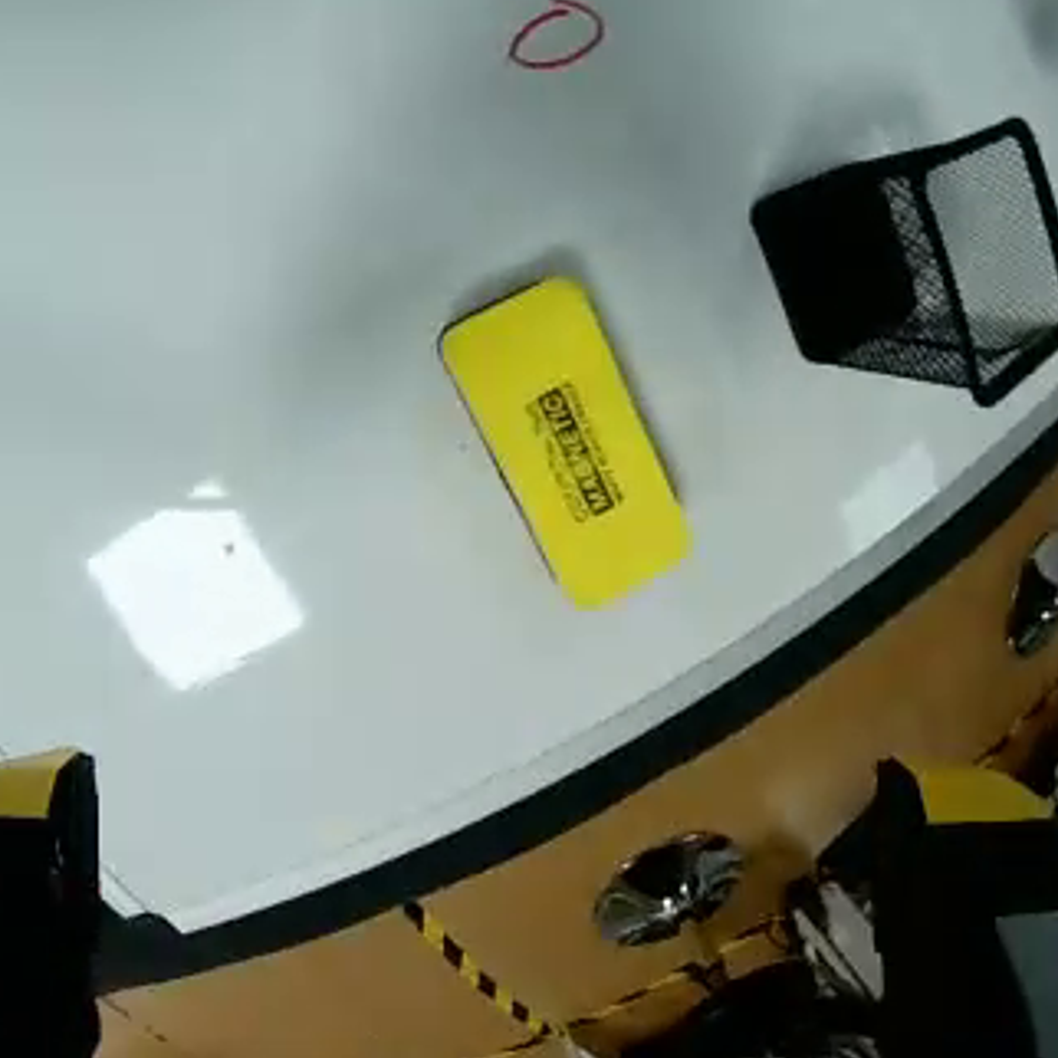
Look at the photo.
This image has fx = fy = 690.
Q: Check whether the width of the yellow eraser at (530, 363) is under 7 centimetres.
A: Yep
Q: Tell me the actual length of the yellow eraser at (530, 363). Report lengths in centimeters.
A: 10.6
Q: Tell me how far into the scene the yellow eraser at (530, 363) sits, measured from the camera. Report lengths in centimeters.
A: 21.8
